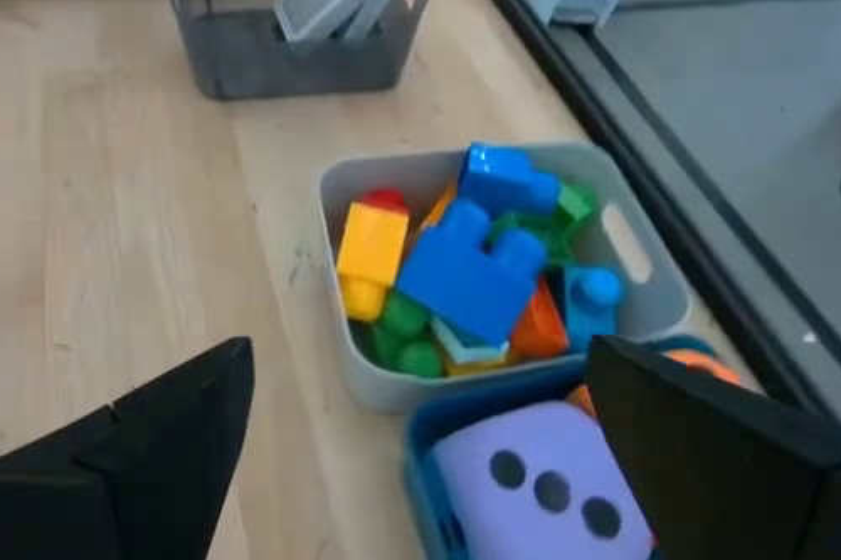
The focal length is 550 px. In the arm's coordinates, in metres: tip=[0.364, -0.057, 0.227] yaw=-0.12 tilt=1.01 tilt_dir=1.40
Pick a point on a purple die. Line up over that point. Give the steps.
Purple die: at (540, 480)
Spot straight below the gripper: (350, 553)
Offset right in the picture ≈ 0.076 m
Offset up in the picture ≈ 0.017 m
Picture right, in the arm's axes = (cos(yaw), sin(yaw)) = (cos(-0.12), sin(-0.12)) = (0.993, -0.120)
Picture up, in the arm's axes = (-sin(yaw), cos(yaw)) = (0.120, 0.993)
Move = offset right · picture right + offset up · picture up = 0.076 · (0.993, -0.120) + 0.017 · (0.120, 0.993) = (0.078, 0.008) m
New position = tip + move = (0.364, -0.057) + (0.078, 0.008) = (0.442, -0.049) m
Distance to move = √(0.078² + 0.008²) = 0.078 m
Already lined up (within 0.02 m)? 0.078 ≥ 0.02, so no
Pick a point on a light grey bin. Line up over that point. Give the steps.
Light grey bin: at (500, 337)
Spot straight below the gripper: (350, 553)
Offset right in the picture ≈ 0.067 m
Offset up in the picture ≈ 0.085 m
Picture right, in the arm's axes = (cos(yaw), sin(yaw)) = (cos(-0.12), sin(-0.12)) = (0.993, -0.120)
Picture up, in the arm's axes = (-sin(yaw), cos(yaw)) = (0.120, 0.993)
Move = offset right · picture right + offset up · picture up = 0.067 · (0.993, -0.120) + 0.085 · (0.120, 0.993) = (0.077, 0.076) m
New position = tip + move = (0.364, -0.057) + (0.077, 0.076) = (0.441, 0.019) m
Distance to move = √(0.077² + 0.076²) = 0.108 m
Already lined up (within 0.02 m)? 0.108 ≥ 0.02, so no
